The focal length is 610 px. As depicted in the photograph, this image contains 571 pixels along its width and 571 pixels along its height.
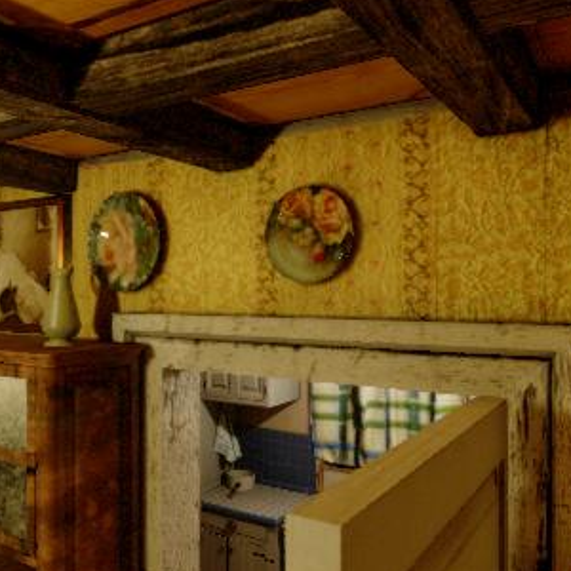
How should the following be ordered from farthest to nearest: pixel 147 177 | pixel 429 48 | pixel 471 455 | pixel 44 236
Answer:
pixel 44 236 → pixel 147 177 → pixel 471 455 → pixel 429 48

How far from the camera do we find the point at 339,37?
40.2 inches

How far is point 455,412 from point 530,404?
285 millimetres

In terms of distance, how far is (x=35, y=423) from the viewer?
6.02ft

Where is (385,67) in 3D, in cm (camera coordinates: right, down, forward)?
(23, -52, 148)

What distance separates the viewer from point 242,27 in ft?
3.59

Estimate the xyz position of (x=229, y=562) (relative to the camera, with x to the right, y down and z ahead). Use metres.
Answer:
(-0.43, 2.01, 4.39)

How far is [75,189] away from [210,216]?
27.3 inches

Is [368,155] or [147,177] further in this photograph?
[147,177]

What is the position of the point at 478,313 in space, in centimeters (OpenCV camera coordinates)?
(50, 7, 166)

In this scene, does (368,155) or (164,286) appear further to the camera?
(164,286)

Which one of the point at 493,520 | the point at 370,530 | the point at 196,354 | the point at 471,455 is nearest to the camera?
the point at 370,530

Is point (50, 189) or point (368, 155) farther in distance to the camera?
point (50, 189)

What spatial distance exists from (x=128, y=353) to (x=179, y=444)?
406mm

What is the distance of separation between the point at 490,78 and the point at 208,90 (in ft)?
1.82

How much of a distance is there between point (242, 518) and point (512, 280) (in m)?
3.29

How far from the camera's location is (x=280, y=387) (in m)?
4.59

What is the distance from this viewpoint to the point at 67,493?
1878mm

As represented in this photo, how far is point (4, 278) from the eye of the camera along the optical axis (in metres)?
2.62

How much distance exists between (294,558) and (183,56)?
90 centimetres

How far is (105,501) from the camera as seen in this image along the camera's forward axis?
2021 mm

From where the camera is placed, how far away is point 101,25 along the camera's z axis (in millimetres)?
1197

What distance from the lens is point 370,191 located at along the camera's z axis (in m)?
1.81
